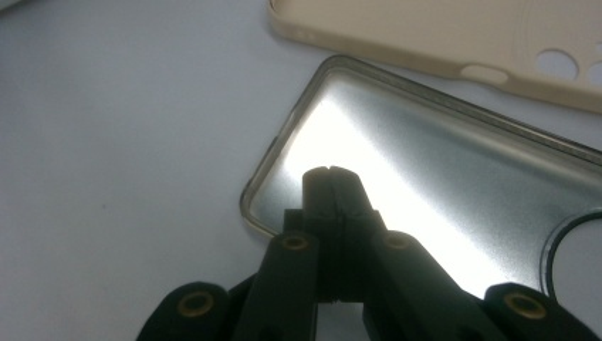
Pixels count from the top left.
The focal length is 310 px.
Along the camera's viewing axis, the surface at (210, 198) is 4.7 inches out.
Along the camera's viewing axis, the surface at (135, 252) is 4.5 inches out.
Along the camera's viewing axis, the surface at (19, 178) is 4.9 inches out.
